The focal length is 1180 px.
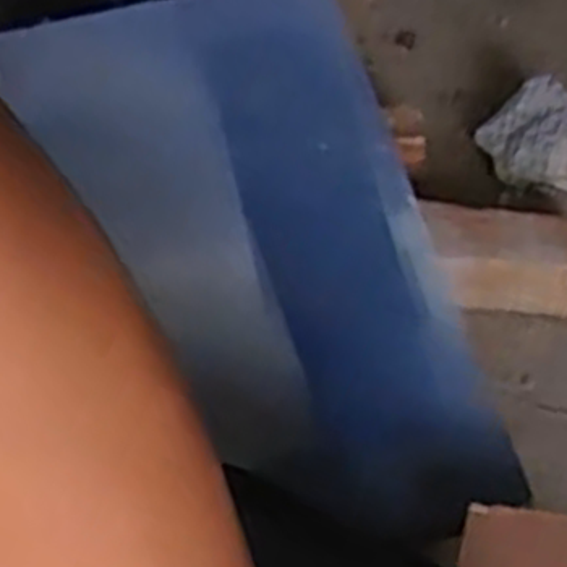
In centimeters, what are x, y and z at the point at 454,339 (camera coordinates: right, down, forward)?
(8.8, 2.9, 60.6)

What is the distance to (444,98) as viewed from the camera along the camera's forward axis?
803 mm

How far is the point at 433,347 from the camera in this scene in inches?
23.57

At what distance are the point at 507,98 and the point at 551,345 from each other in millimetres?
193

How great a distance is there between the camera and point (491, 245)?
65.9cm

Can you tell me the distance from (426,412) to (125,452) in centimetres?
37.5

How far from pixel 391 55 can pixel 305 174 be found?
182mm

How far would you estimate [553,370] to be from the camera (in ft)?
2.150

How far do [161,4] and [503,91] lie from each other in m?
0.229

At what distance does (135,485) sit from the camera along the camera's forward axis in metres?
0.208

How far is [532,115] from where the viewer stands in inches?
29.24

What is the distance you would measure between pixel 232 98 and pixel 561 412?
276mm

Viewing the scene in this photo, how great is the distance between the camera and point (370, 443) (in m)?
0.570

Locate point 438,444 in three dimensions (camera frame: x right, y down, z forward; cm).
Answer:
(7.4, 7.7, 55.3)

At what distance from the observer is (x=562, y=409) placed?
637mm

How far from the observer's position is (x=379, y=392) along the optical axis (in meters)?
0.588

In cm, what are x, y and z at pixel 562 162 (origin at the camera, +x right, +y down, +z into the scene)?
(17.0, -7.3, 71.8)
